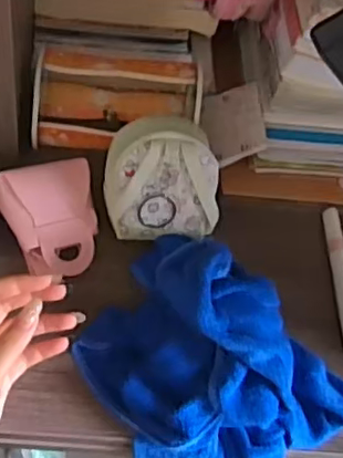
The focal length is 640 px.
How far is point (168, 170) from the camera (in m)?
0.46
